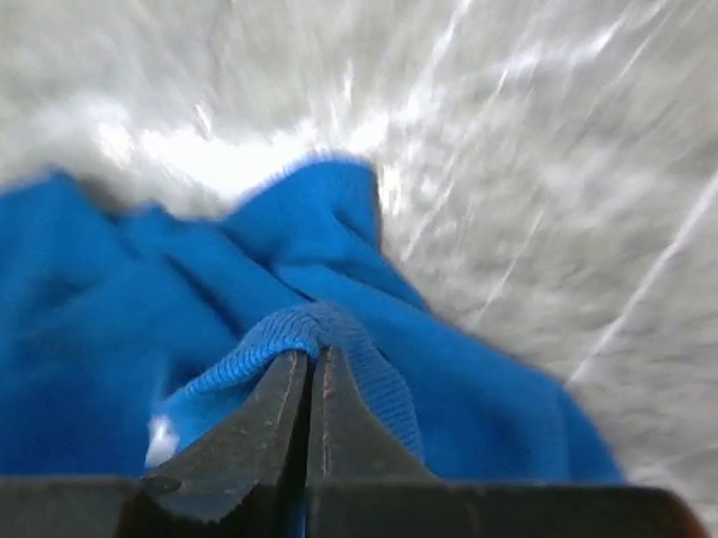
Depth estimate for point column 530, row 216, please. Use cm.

roughly 24.1cm

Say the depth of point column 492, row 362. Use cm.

roughly 22.7cm

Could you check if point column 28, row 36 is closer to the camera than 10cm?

no

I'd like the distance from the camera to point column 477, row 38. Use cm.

roughly 24.4cm

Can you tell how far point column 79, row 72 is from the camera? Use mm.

roughly 270mm

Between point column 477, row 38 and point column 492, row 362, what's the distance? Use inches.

roughly 4.5in

